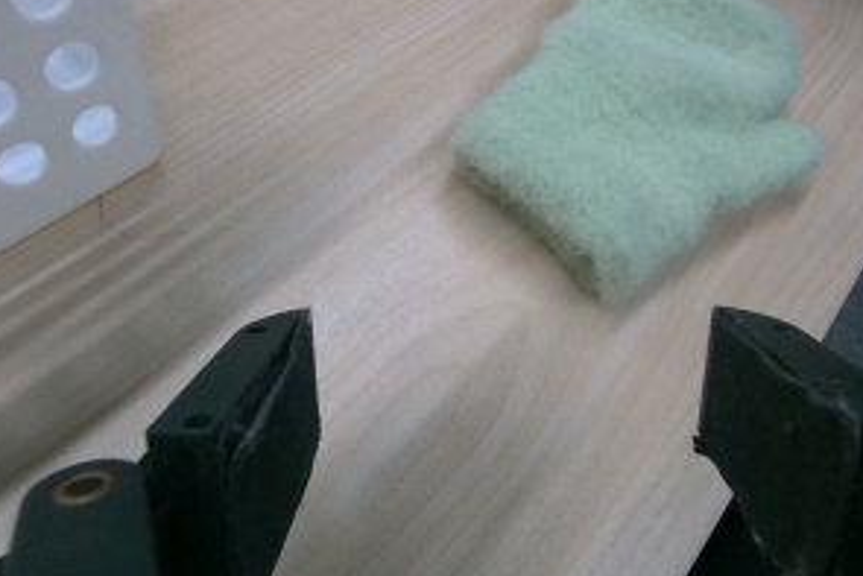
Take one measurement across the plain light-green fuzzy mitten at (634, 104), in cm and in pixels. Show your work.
Actual size ≈ 7.1 cm
Endpoints: (553, 25), (740, 206)
Size in the image = √((740 - 553)² + (206 - 25)²) = 260 px
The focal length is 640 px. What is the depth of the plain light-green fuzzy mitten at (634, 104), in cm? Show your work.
Distance = focal length × actual size / size in the image = 640 × 7.1 / 260 = 17.5 cm
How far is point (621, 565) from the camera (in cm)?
12.7
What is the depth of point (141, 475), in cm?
6.6
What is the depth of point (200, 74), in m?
0.162
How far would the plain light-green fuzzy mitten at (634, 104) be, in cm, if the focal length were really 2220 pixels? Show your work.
Distance = focal length × actual size / size in the image = 2220 × 7.1 / 260 = 60.6 cm
